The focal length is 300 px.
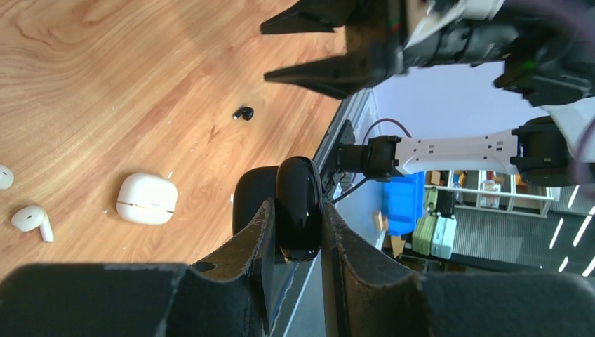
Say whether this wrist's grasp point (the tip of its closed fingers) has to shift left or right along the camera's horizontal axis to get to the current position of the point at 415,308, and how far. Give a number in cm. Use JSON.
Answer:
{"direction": "right", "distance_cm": 1.6}

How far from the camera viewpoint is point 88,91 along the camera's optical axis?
0.24 metres

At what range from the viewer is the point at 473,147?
495 millimetres

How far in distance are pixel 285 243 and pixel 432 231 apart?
4.42 m

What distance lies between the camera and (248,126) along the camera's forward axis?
41.9 cm

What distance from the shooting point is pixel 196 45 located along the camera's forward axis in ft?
1.09

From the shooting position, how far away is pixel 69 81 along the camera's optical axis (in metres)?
0.23

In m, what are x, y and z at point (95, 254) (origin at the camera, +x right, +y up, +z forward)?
(-0.176, -0.071, 0.256)

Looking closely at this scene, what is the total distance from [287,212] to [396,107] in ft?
2.78

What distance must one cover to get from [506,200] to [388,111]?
13.068ft

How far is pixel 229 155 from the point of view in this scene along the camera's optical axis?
0.39 meters

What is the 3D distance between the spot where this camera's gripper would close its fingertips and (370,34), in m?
0.15

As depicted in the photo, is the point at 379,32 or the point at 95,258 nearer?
the point at 379,32

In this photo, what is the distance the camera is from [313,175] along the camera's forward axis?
14.8 cm

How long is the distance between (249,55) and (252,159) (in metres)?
0.14

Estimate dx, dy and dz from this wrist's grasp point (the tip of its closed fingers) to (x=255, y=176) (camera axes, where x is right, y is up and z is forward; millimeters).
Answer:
(-25, 15, 19)

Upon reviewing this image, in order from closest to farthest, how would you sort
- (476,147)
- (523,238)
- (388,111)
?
(476,147) < (388,111) < (523,238)

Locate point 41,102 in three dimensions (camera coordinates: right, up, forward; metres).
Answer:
(-0.189, 0.050, 0.217)

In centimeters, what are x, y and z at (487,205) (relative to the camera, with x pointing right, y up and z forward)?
(254.7, -46.7, 414.7)

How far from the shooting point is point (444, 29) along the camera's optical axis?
220 mm

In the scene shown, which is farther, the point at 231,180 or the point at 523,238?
the point at 523,238

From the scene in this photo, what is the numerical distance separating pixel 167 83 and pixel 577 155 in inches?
19.56

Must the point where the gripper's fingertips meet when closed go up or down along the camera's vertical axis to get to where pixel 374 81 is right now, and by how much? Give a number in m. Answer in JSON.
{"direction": "up", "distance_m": 0.083}

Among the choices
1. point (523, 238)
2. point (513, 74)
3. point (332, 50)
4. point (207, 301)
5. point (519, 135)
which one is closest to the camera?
point (207, 301)

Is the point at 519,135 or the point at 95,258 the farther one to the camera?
the point at 519,135

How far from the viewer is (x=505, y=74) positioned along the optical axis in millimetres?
260

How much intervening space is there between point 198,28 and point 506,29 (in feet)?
0.97
